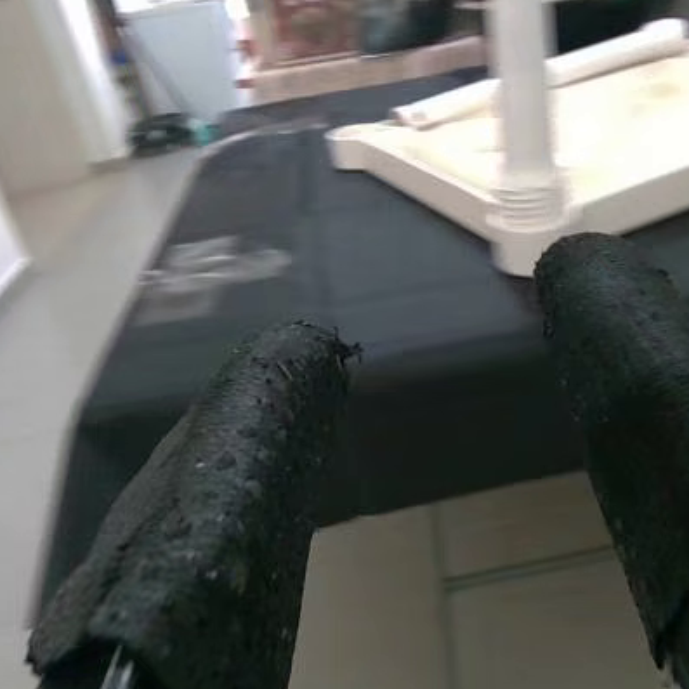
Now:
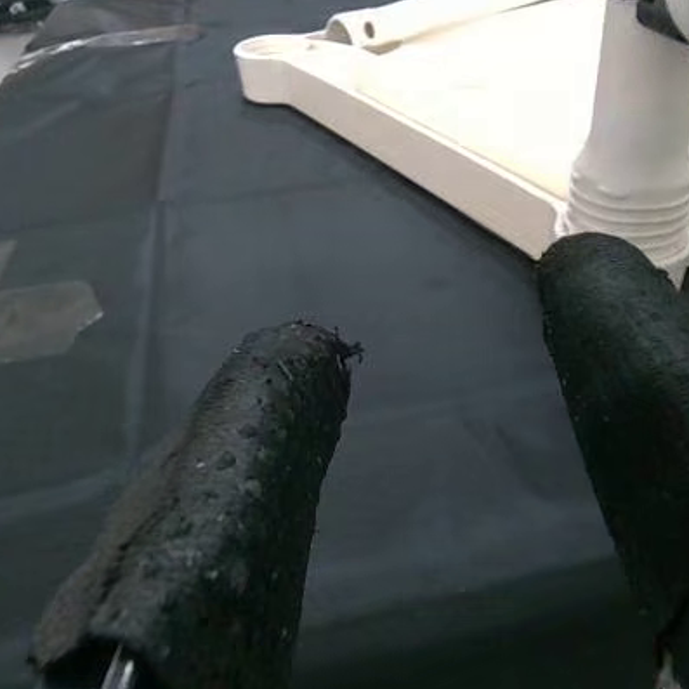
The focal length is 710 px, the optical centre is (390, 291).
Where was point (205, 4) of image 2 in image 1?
[326, 105]
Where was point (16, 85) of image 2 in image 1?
[213, 162]
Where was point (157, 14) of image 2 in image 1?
[293, 114]
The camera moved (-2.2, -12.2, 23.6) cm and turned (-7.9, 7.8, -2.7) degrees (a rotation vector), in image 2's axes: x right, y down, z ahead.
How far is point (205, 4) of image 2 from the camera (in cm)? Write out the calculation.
Match in image 1: (326, 105)
Lens distortion: small
Without the rotation = (326, 105) rotated by (7.9, -7.8, 2.7) degrees = (233, -15)
Shift in x = 233 − 205 = 28 px
Pixels from centre = 233 − 390 = -157 px
Depth = (focal length × move right − pixels from centre × move ahead) / shift = (710 × (-2.2) − (-157) × 23.6) / 28 = (-1562 − (-3705.2)) / 28 = 2143.2 / 28 = 76.5 cm
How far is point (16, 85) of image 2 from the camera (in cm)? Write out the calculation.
Match in image 1: (213, 162)
Lens distortion: small
Without the rotation = (213, 162) rotated by (7.9, -7.8, 2.7) degrees = (106, 38)
Shift in x = 106 − 16 = 90 px
Pixels from centre = 106 − 390 = -284 px
Depth = (focal length × move right − pixels from centre × move ahead) / shift = (710 × (-2.2) − (-284) × 23.6) / 90 = (-1562 − (-6702.4)) / 90 = 5140.4 / 90 = 57.1 cm
